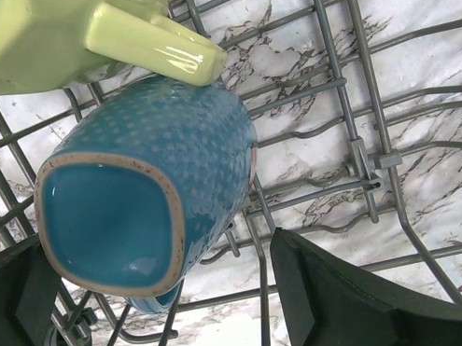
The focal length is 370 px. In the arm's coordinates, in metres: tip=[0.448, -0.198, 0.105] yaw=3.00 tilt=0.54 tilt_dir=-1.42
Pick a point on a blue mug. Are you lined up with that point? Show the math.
Blue mug: pixel (145, 185)
Where the gripper would land: (167, 238)
Gap right in the image ~ 0.002 m
Gap up in the image ~ 0.035 m
Image right, in the arm's axes = (cos(yaw), sin(yaw)) = (cos(3.00), sin(3.00)) = (-0.990, 0.141)
Image up, in the arm's axes = (-sin(yaw), cos(yaw)) = (-0.141, -0.990)
Move = gap right * image right + gap up * image up = 0.002 * (-0.990, 0.141) + 0.035 * (-0.141, -0.990) = (-0.007, -0.034) m
Target = tip + move = (0.448, -0.198) + (-0.007, -0.034) = (0.441, -0.232) m
Length of the move = sqrt((-0.007)**2 + (-0.034)**2) = 0.035 m
Lined up (within 0.02 m)? 0.035 >= 0.02, so no
